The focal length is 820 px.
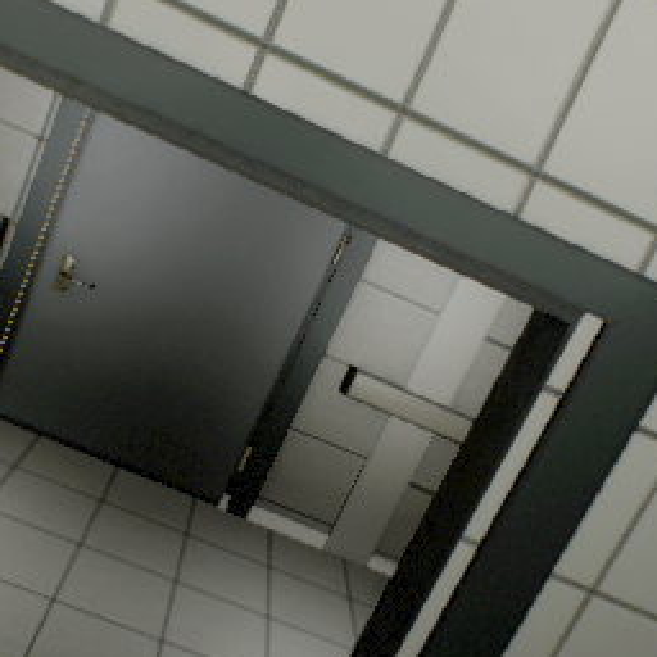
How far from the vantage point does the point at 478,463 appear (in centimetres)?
164

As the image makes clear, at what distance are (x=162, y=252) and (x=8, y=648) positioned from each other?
2.29 metres

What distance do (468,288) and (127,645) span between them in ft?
8.68

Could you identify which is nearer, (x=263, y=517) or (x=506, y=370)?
(x=506, y=370)

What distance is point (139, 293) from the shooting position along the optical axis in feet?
15.2

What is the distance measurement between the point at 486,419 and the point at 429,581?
345 mm

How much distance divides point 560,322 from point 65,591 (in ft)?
9.14

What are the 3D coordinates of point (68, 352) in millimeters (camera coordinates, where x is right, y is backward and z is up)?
(-1523, -4686, -151)

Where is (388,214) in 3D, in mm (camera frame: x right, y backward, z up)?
(99, -1429, 193)

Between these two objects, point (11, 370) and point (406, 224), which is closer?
point (406, 224)

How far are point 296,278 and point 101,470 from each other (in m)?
1.60

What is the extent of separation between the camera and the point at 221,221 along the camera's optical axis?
15.0 feet

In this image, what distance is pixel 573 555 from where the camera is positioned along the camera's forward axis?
162cm

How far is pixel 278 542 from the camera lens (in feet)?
16.0

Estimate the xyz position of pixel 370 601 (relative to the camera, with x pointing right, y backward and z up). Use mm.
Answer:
(233, -4694, -1588)

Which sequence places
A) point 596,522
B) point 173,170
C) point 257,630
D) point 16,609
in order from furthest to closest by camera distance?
point 173,170 → point 257,630 → point 16,609 → point 596,522

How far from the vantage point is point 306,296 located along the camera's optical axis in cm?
470

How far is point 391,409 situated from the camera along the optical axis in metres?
4.85

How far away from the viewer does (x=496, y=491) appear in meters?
1.58

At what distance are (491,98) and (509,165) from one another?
4.5 inches

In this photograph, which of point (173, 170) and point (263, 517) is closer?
point (173, 170)

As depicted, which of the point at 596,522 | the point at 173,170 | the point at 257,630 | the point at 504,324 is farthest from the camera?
the point at 504,324

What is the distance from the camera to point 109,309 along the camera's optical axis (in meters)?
4.65
